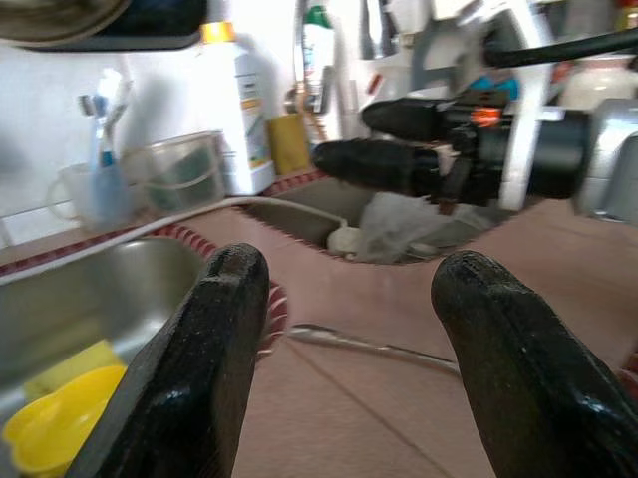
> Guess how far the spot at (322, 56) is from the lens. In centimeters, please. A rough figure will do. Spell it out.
sixty-four centimetres
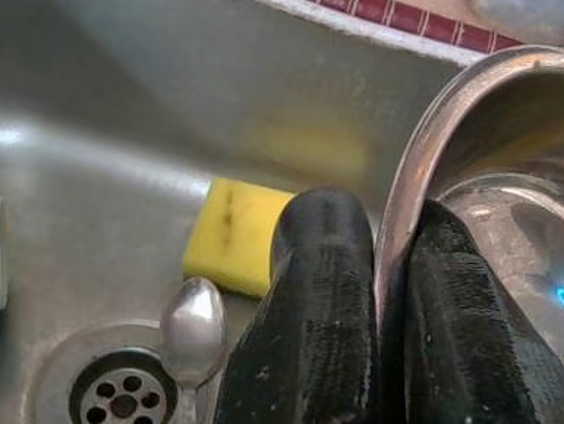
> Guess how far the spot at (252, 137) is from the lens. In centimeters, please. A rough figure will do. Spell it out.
thirty-six centimetres
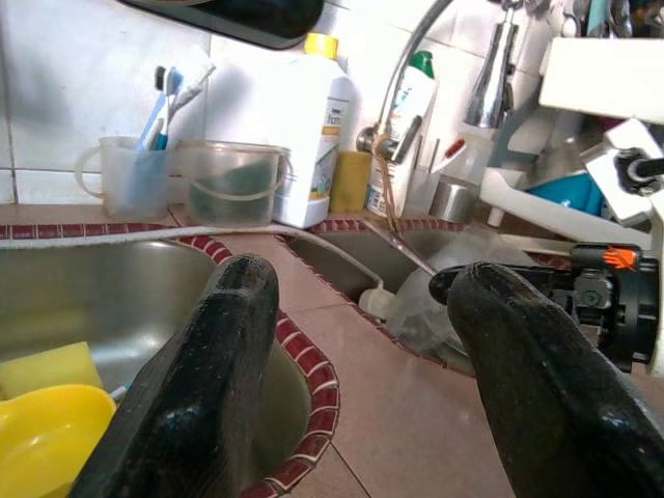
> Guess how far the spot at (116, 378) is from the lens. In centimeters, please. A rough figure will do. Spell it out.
forty-three centimetres
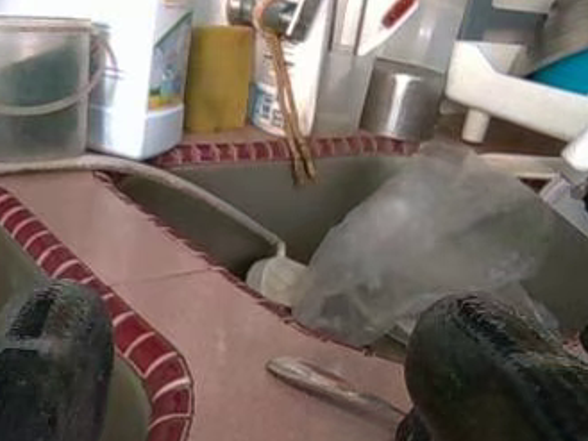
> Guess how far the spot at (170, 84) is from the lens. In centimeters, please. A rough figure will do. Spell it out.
fifty-five centimetres
